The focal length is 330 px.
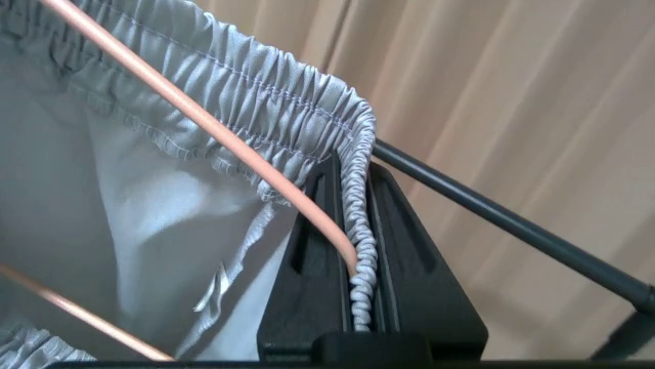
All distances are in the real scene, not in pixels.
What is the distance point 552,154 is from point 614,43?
16.0 cm

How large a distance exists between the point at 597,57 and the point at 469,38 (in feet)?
0.550

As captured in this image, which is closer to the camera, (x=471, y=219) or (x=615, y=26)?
(x=615, y=26)

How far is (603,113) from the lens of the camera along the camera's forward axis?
18.14 inches

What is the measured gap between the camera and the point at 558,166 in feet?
1.659

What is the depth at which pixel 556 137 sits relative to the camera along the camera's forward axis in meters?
0.495

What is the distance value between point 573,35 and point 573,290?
0.414 m

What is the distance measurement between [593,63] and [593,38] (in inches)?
1.24

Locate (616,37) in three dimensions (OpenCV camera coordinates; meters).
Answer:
(0.379, -0.192, 0.429)

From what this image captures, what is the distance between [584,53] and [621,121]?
0.107 metres

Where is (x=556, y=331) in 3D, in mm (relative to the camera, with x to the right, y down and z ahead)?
(423, 268, 603)

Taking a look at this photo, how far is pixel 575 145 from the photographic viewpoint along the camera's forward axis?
0.487 m

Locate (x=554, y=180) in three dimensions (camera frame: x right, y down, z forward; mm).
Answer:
(356, -6, 514)

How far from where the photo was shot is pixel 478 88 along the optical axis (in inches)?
20.48

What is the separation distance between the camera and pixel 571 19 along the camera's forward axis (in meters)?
0.444

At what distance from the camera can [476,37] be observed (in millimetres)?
500

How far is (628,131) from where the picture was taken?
45.5cm

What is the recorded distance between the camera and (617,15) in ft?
1.386

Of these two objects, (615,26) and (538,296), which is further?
(538,296)

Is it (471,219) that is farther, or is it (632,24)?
(471,219)

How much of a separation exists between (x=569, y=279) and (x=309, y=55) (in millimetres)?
609
